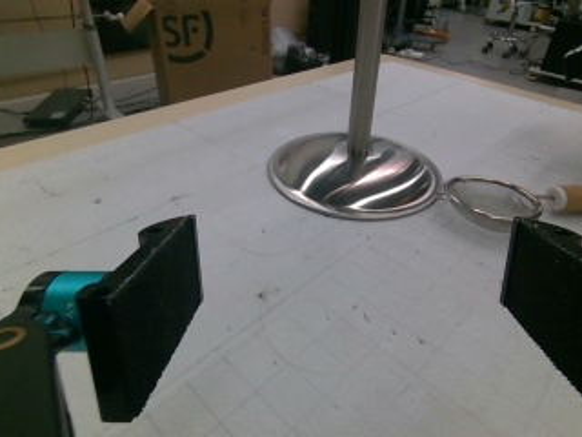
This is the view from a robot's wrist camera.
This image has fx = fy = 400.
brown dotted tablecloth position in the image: brown dotted tablecloth not visible
